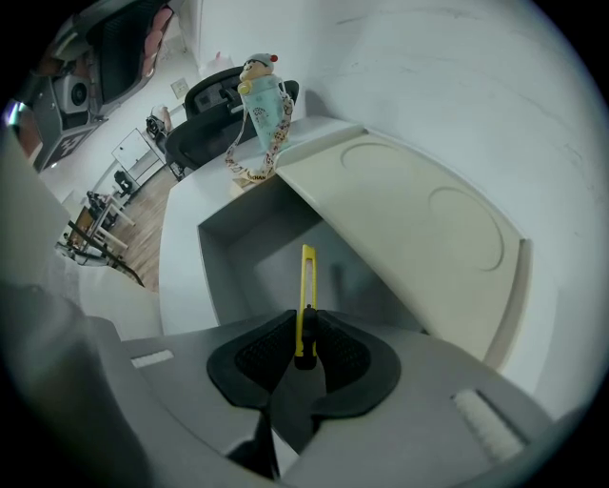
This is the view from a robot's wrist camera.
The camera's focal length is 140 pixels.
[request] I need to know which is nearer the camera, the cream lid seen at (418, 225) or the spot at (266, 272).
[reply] the cream lid seen at (418, 225)
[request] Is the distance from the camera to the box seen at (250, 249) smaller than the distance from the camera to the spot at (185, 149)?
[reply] yes
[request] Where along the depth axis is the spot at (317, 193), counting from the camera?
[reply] 11.3 cm
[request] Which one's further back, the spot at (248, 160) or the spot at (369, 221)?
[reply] the spot at (248, 160)
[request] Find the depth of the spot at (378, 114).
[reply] 28.4 cm
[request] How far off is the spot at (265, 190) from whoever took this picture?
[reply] 15.6 cm
